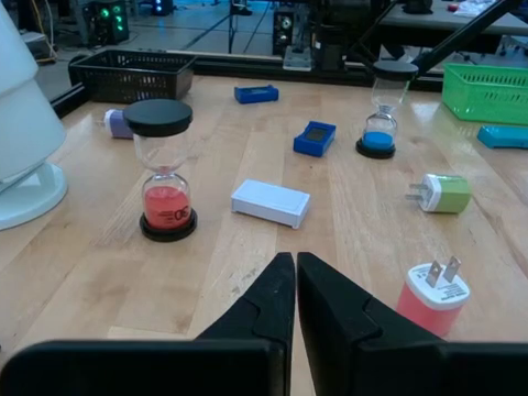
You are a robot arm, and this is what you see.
### In a horizontally flipped copy of this photo, which side of the red-sand hourglass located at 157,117 would the pink plug adapter be on: left or right?
Left.

### Is it wrong to say that the white block located at 267,201 sits right of the pink plug adapter from the camera's point of view?
Yes.

### To stack the red-sand hourglass on top of the white block located at 267,201, which way across the picture must the red-sand hourglass be moved, left or right?
Right.

### Is the sign of range_to(the white block located at 267,201) minus range_to(the pink plug adapter) positive or negative?
Positive.

### To get the pink plug adapter sharp after focusing on the white block located at 267,201, would the focus have to move farther out?
No.

